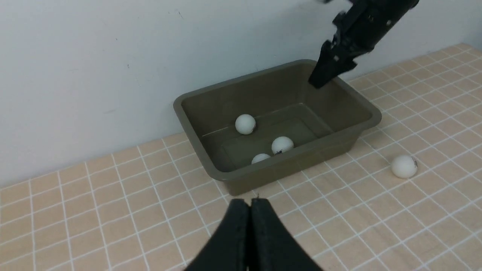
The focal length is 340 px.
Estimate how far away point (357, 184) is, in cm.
57.0
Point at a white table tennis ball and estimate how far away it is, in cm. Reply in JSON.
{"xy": [404, 166], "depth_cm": 56.0}
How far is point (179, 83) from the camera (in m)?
0.618
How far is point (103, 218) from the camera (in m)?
0.540
